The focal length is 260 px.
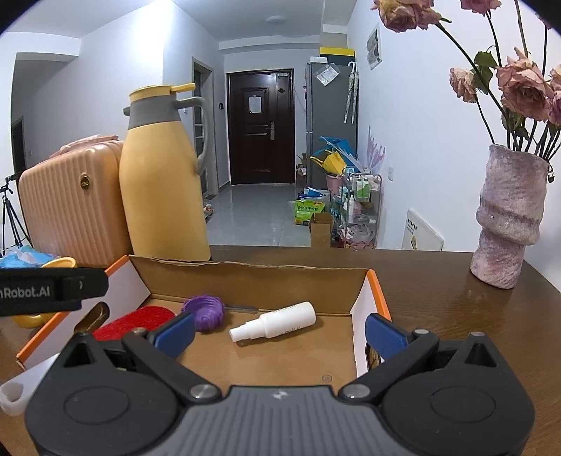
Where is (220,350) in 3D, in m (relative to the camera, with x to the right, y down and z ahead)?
(-0.066, 0.106, 0.266)

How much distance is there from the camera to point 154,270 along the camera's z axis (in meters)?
0.327

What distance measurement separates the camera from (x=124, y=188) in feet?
1.142

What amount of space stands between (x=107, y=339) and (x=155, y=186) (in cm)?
23.7

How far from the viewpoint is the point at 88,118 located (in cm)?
212.4

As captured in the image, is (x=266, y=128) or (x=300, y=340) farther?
(x=266, y=128)

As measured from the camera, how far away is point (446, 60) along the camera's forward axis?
26.48 inches

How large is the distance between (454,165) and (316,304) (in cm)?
89.7

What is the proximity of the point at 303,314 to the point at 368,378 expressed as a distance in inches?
8.82

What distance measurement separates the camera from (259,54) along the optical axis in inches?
135.97

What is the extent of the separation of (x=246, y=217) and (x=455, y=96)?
8.585 feet

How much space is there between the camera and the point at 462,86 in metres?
0.289

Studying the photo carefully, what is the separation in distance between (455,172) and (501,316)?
74.5 cm

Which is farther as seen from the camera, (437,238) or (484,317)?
(437,238)

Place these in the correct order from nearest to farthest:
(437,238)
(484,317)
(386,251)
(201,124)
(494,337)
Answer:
(494,337)
(484,317)
(386,251)
(437,238)
(201,124)

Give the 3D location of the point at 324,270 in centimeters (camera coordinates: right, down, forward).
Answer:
(4.8, 2.0, 29.2)

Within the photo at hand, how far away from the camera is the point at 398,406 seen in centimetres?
4.8

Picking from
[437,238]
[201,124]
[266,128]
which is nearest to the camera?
[437,238]

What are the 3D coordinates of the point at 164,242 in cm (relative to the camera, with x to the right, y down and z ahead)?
(-18.4, -1.6, 38.2)

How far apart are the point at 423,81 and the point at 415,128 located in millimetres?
268

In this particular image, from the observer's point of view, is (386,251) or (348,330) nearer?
(348,330)

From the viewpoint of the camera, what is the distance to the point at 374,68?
64.27 inches

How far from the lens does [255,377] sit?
0.235 meters
